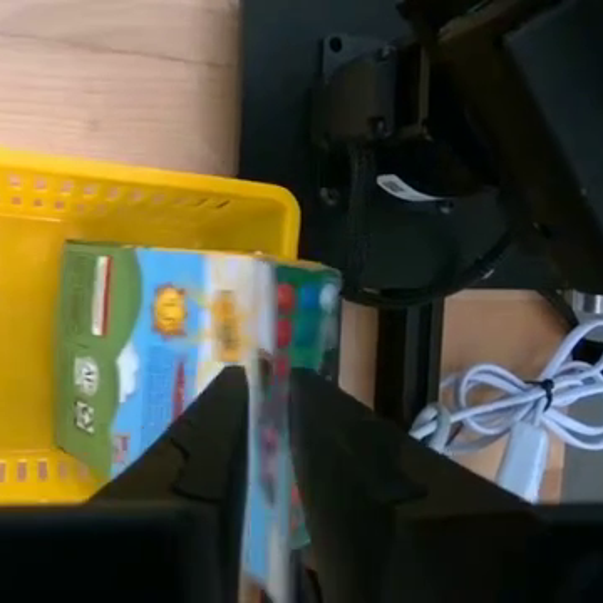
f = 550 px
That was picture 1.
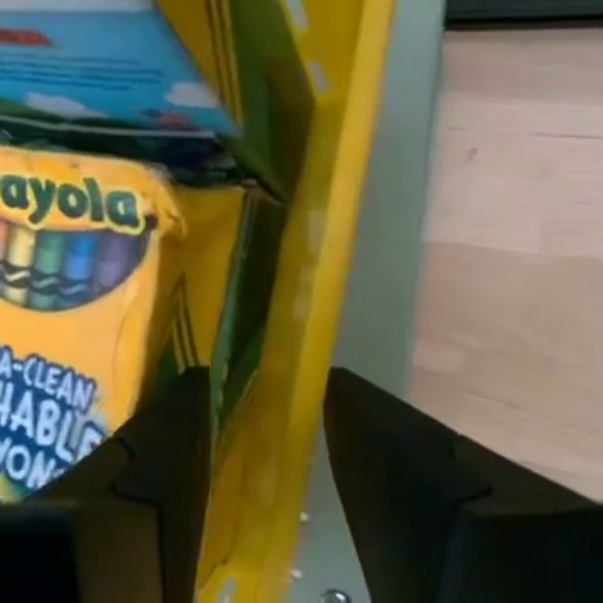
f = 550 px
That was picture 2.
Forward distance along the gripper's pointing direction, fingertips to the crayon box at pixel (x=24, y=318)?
1.0 centimetres.

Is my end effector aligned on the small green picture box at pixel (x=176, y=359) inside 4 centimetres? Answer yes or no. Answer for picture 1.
Yes.

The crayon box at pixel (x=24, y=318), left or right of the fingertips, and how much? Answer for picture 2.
Left by 5.2 centimetres.

